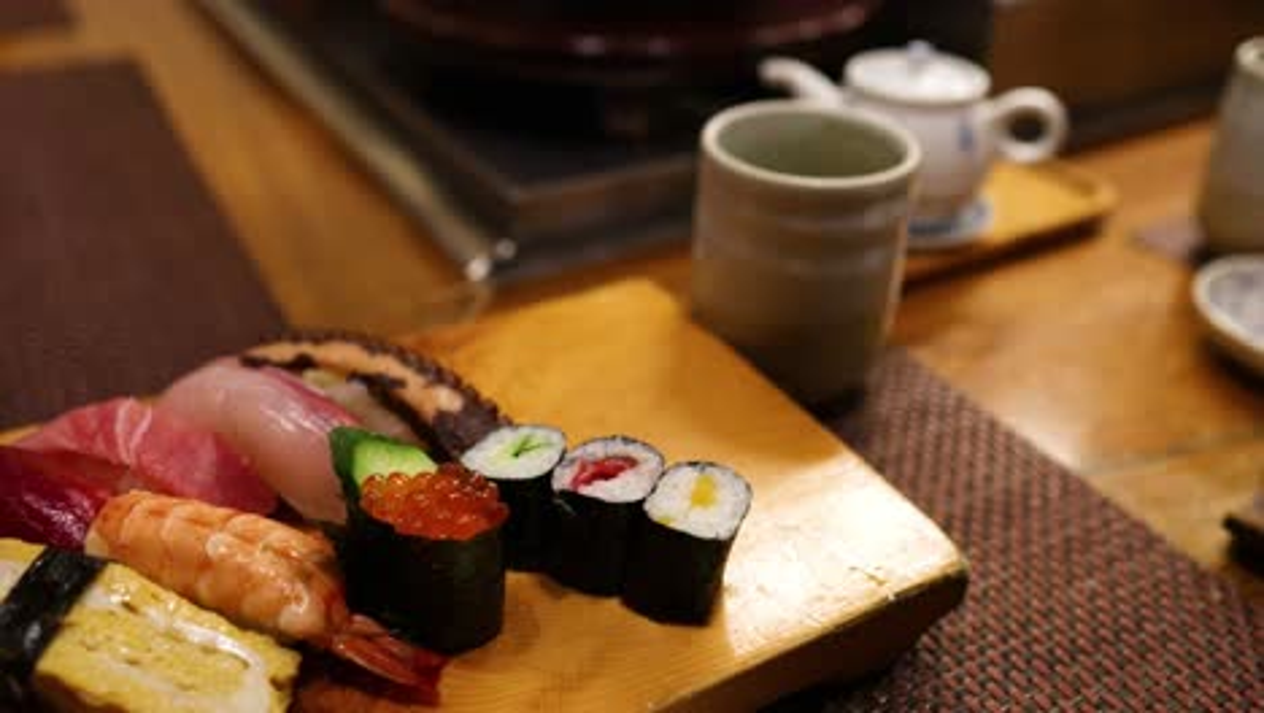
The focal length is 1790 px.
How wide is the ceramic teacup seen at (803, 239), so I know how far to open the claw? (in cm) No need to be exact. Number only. 6
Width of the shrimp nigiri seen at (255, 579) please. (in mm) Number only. 26
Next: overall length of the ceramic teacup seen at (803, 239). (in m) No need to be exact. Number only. 0.09
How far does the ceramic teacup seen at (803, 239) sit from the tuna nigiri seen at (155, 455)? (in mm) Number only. 199
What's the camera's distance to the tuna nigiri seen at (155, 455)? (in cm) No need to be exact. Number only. 48
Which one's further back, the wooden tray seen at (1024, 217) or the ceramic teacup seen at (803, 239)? wooden tray
